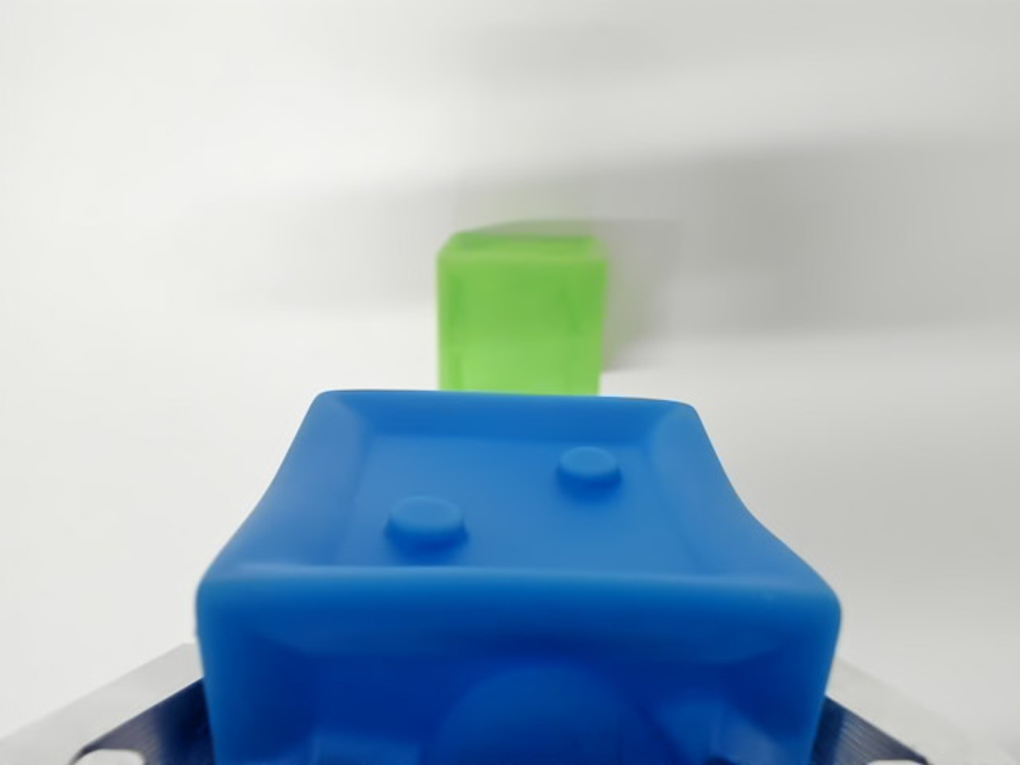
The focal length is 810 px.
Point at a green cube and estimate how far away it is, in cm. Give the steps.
Position in the image: (521, 295)
Edges: (439, 309), (603, 316)
Size in pixels = √((603 − 439)² + (316 − 309)²) = 164 px
Physical size ≈ 5.3 cm
Depth = focal length × physical size / size in pixels = 810 × 5.3 / 164 = 26.2 cm
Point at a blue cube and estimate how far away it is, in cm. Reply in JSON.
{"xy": [631, 630], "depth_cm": 7.2}
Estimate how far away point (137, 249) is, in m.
0.308
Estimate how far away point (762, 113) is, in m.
0.290
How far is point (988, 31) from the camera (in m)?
0.281
